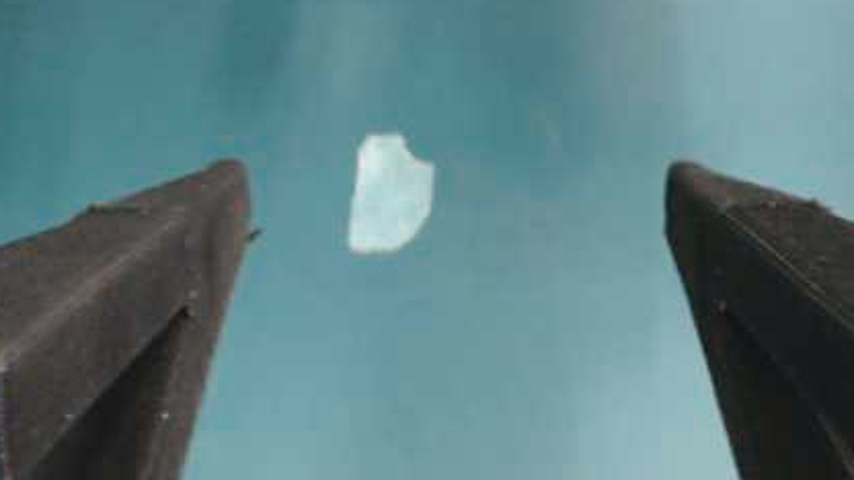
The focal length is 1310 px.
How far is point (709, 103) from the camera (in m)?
0.193
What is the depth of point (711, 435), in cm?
19.2
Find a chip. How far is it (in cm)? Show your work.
Position in the image: (391, 193)
Endpoints: (386, 253), (399, 135)
Size in the image = sqrt((399 - 386)^2 + (253 - 135)^2) = 119 px
Physical size: about 1.7 cm
Depth = focal length * physical size / size in the image = 1310 * 1.7 / 119 = 18.7 cm
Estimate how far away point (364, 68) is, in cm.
18.8
